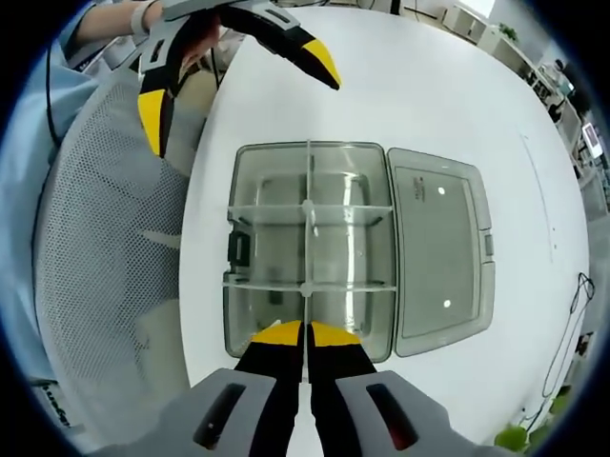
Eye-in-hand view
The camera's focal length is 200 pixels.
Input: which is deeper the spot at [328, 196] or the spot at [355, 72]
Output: The spot at [355, 72].
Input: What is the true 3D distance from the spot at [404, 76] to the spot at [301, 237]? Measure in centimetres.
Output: ~28.8 cm.
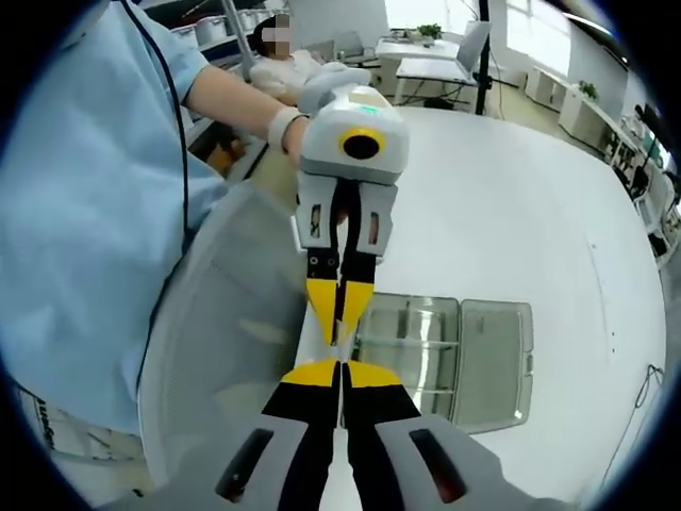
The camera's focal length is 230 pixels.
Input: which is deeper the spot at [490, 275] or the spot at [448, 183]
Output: The spot at [448, 183].
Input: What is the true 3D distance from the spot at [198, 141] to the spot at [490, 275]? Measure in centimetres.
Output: ~170.9 cm.
